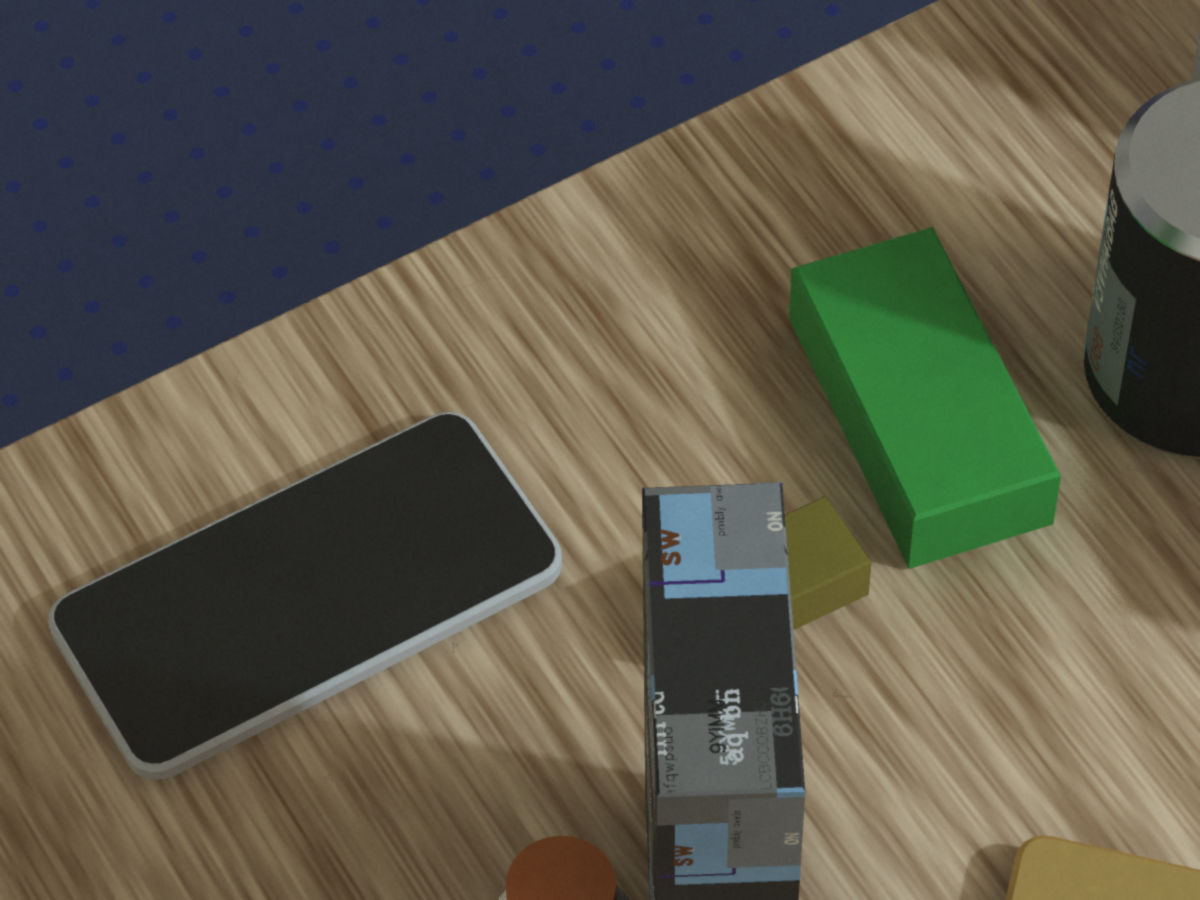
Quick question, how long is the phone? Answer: 6.0 inches
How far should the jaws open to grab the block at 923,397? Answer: 2.2 inches
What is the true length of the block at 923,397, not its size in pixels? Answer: 4.3 inches
